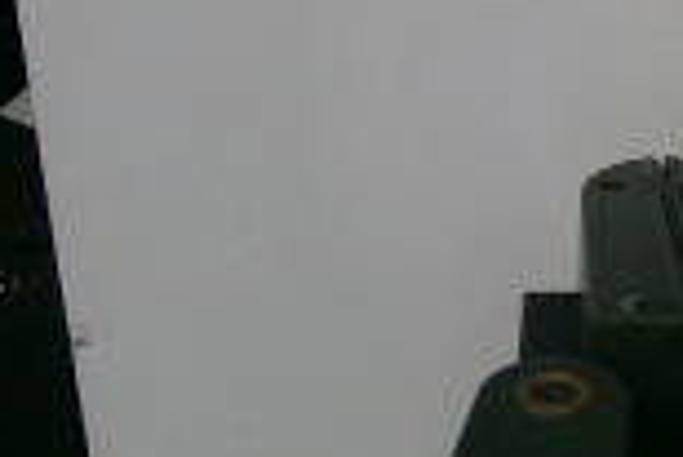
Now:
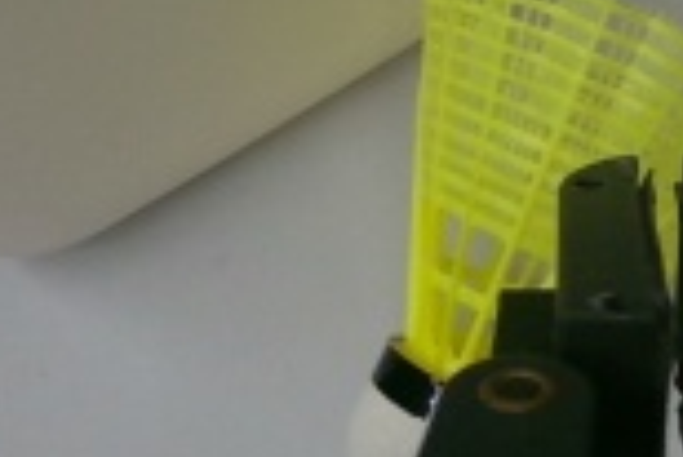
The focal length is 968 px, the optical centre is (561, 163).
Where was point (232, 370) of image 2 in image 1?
out of view
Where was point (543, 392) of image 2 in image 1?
on the gripper
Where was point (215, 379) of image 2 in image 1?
out of view
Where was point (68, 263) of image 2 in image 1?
out of view
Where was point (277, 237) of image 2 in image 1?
out of view
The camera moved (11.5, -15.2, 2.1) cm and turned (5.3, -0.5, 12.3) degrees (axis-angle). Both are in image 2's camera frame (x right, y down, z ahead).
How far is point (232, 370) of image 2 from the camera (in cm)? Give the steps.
Match in image 1: out of view, so can't triangulate
Depth: about 17.4 cm
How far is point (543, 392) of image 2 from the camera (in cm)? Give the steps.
Match in image 1: it moves with the camera, so can't triangulate
Depth: about 7.0 cm
